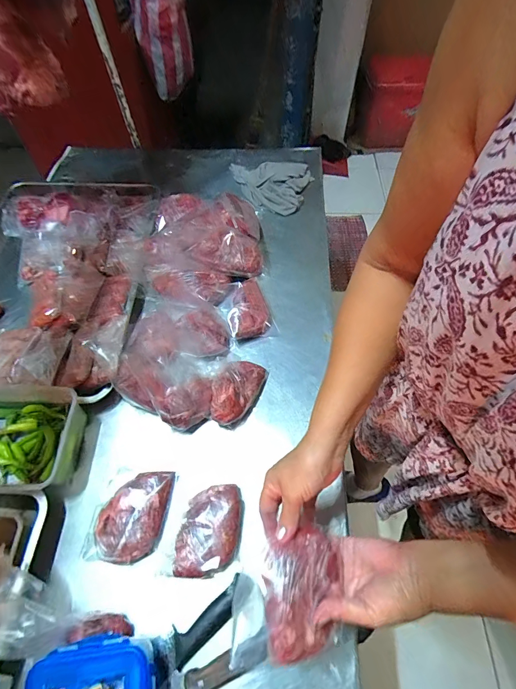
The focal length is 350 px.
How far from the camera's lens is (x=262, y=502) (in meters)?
0.42

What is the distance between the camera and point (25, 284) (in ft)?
2.52

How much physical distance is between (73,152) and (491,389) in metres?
1.19

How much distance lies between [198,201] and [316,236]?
297mm

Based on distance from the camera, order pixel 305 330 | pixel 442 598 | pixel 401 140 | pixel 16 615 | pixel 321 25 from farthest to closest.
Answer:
1. pixel 401 140
2. pixel 321 25
3. pixel 305 330
4. pixel 16 615
5. pixel 442 598

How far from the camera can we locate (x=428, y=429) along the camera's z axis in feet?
1.28

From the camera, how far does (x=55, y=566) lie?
0.52m

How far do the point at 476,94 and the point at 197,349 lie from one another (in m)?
0.52

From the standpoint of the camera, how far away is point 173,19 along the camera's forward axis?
125.7cm

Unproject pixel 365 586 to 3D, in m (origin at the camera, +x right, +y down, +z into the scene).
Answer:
(0.117, 0.264, 0.381)

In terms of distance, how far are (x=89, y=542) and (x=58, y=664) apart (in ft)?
0.45

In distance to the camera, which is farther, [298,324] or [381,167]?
[381,167]

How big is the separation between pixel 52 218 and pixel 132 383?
0.49 m

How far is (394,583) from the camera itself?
356 mm

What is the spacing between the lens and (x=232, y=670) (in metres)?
0.44

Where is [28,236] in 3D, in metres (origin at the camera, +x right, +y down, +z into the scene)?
(-0.521, -0.244, 0.792)

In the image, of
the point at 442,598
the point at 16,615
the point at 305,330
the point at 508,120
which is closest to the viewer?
the point at 508,120

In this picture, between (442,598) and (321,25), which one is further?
(321,25)

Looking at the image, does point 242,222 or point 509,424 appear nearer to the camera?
point 509,424

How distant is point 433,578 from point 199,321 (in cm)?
50.8

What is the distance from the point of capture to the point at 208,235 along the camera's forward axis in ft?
2.33

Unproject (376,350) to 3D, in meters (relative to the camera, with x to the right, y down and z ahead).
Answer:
(0.130, 0.007, 0.383)

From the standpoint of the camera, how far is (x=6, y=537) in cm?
49.8
